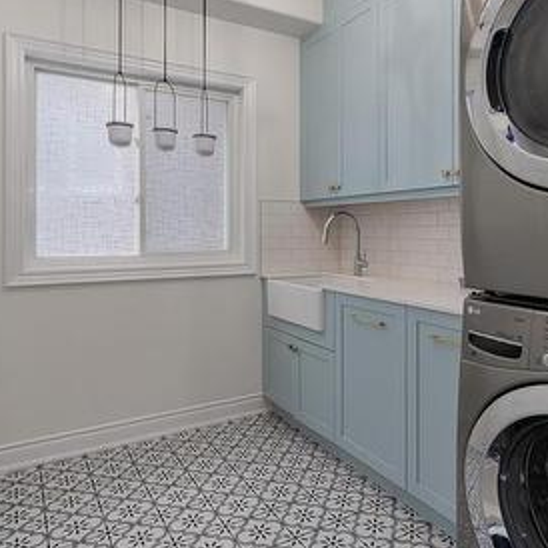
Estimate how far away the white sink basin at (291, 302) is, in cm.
243.7
